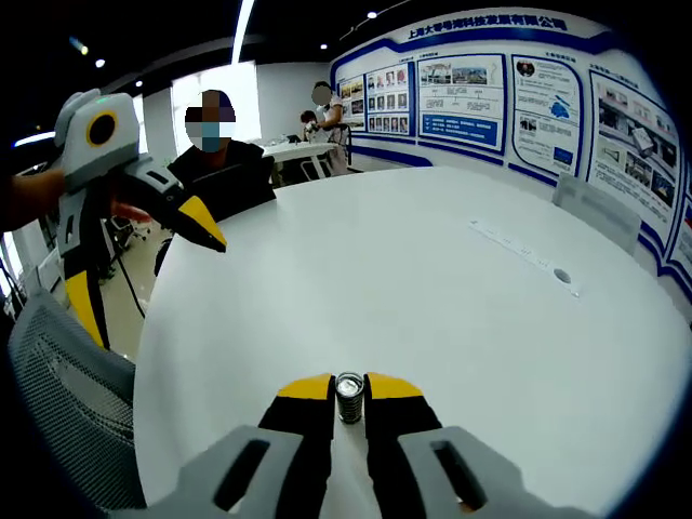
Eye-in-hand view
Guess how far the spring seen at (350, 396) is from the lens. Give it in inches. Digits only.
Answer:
4.0
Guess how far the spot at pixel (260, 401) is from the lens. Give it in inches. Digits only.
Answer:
6.0
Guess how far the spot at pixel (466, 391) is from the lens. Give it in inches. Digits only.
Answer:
5.9
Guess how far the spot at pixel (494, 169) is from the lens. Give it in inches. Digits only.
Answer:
67.8
